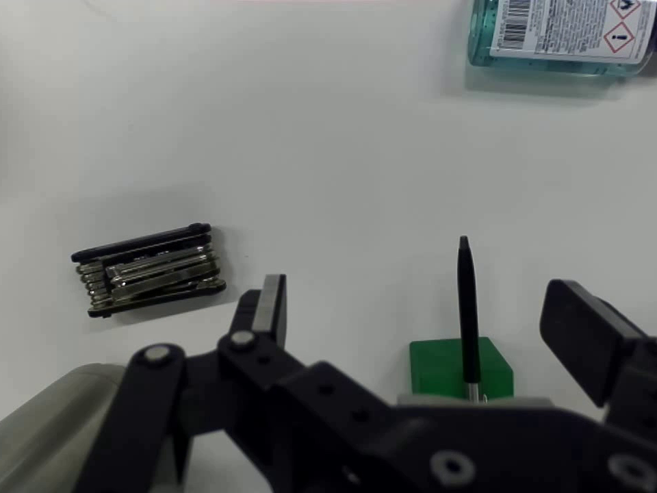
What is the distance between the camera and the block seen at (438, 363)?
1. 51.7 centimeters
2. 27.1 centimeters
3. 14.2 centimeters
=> 2. 27.1 centimeters
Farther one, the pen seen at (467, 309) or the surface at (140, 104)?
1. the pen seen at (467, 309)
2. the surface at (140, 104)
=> 2. the surface at (140, 104)
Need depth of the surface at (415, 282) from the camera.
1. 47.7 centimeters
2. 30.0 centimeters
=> 2. 30.0 centimeters
